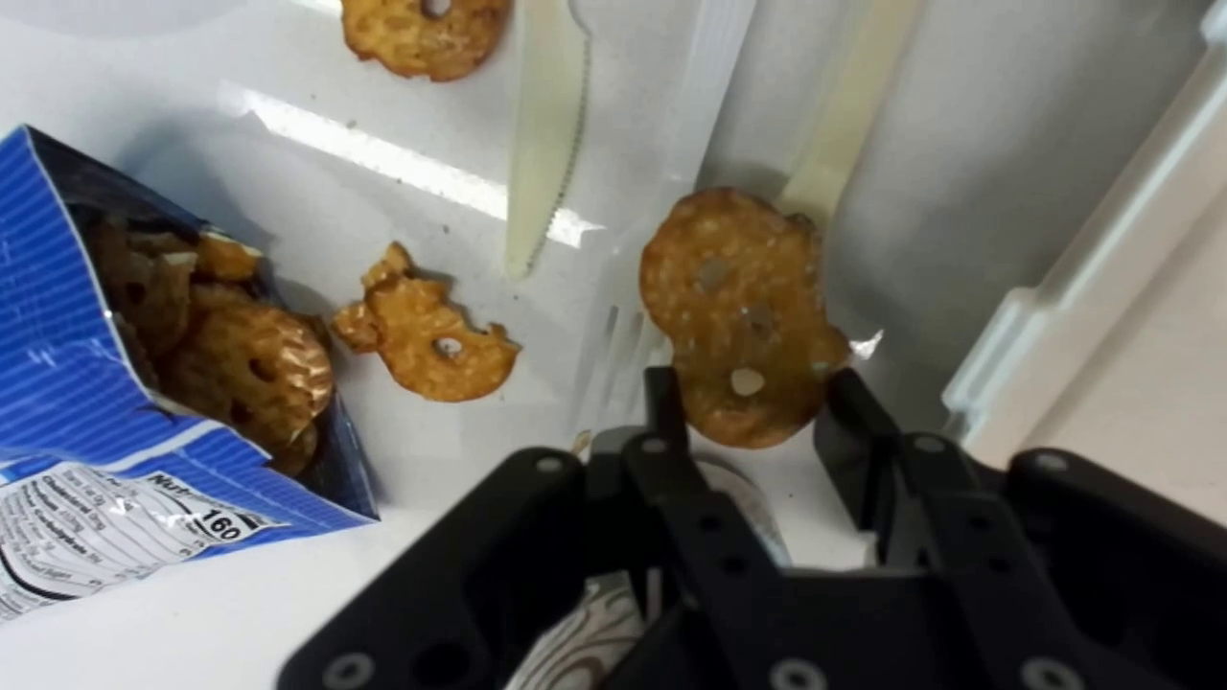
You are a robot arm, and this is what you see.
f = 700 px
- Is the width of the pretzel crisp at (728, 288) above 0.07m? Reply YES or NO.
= NO
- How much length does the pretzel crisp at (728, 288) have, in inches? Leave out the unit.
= 2.4
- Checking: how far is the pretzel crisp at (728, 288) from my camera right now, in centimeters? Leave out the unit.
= 15.7
